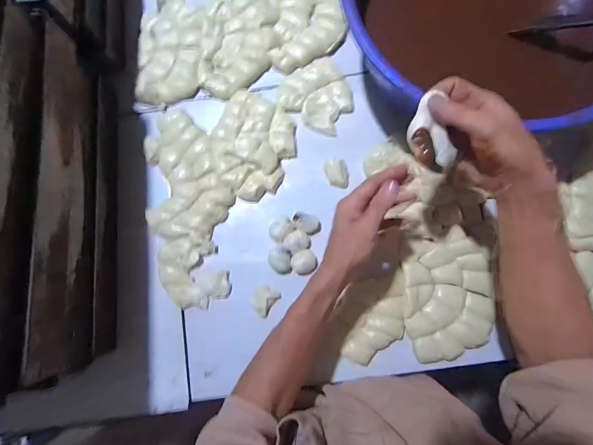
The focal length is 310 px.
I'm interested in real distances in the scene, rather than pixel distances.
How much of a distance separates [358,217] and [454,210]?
9.23 inches

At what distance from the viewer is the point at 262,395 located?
34.3cm

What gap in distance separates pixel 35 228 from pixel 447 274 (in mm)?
545

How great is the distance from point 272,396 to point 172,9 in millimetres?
647

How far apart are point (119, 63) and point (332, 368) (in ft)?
2.00

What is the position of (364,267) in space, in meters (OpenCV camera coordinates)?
(0.108, 0.072, 0.491)

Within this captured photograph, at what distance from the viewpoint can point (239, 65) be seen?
531 millimetres

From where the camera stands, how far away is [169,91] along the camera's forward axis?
540 millimetres

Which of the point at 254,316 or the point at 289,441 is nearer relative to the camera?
the point at 289,441

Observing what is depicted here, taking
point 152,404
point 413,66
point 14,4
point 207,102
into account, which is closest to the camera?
point 14,4

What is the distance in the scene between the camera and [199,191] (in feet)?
1.65

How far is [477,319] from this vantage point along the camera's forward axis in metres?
0.47

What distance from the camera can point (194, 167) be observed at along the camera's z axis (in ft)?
1.67

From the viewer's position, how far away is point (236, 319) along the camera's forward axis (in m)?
0.50

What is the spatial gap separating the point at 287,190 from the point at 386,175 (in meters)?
0.20

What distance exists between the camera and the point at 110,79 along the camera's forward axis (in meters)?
0.51

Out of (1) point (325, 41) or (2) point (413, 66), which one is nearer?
(1) point (325, 41)

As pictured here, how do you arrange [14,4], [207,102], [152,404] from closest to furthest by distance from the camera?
1. [14,4]
2. [152,404]
3. [207,102]

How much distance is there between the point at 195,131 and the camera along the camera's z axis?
0.53 meters

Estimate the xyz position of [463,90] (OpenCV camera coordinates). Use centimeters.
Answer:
(16.9, -13.3, 31.2)

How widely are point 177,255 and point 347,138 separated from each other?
0.34m

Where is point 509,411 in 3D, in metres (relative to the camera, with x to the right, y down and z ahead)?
(0.235, 0.209, 0.342)

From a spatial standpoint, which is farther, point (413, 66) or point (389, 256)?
point (413, 66)
